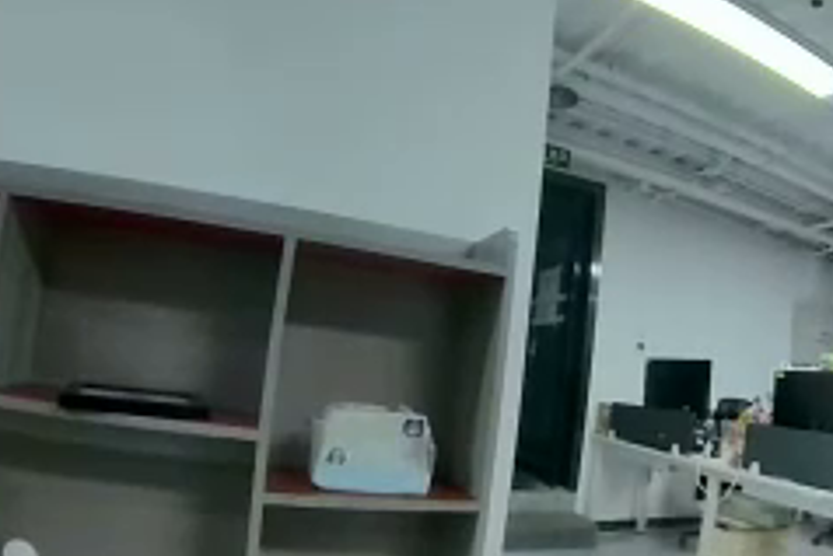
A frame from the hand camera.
width of the white box, in millimeters? Leave out the unit. 97
Please, the length of the white box, in millimeters? Leave out the unit. 137
What's the distance from my viewpoint to the white box, in millimeters? Leave out the unit. 574
